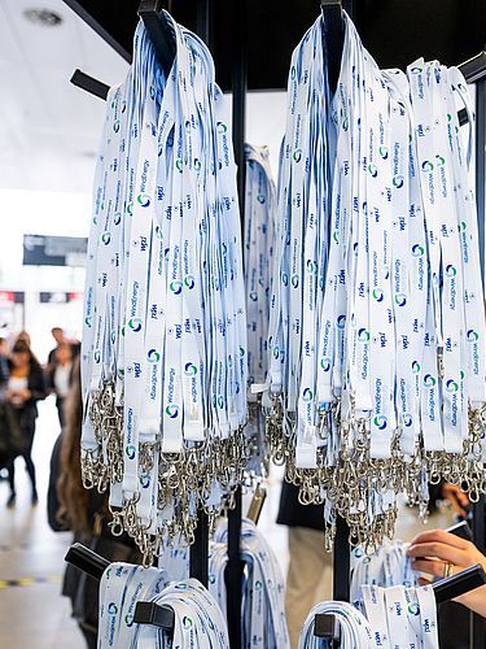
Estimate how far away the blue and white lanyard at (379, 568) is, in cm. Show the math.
Edges: (350, 596), (417, 574)
Actual size: about 11.2 cm
Size in the image = sqrt((417 - 350)^2 + (596 - 574)^2) = 71 px
Focal length: about 710 px
Distance from the camera = focal length * actual size / size in the image = 710 * 11.2 / 71 = 112.0 cm
